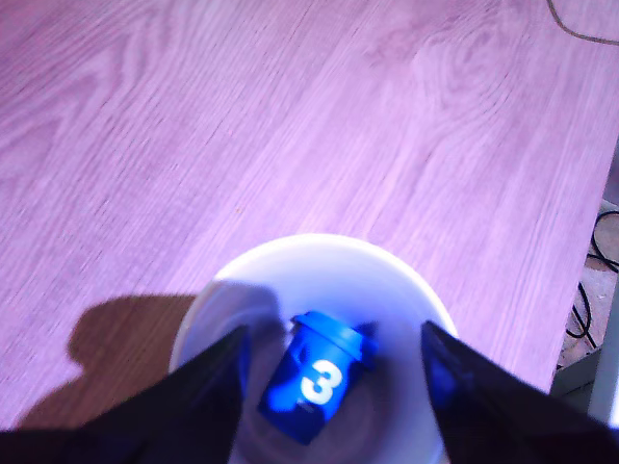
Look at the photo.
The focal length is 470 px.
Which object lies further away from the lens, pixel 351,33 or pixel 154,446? I'd go with pixel 351,33.
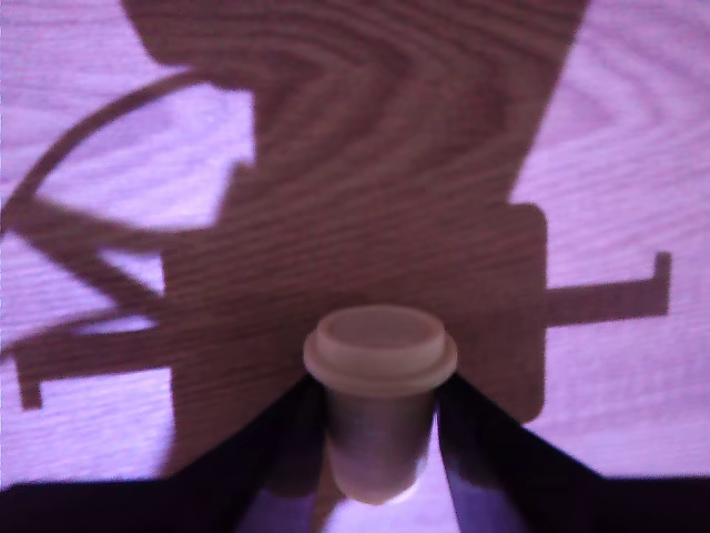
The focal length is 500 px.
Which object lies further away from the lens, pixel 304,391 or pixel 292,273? I'd go with pixel 292,273.
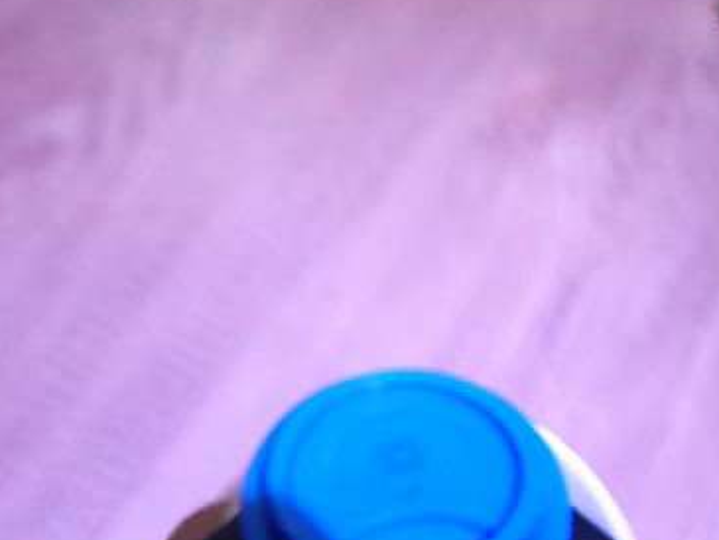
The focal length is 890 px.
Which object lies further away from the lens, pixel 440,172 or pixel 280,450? I'd go with pixel 440,172.
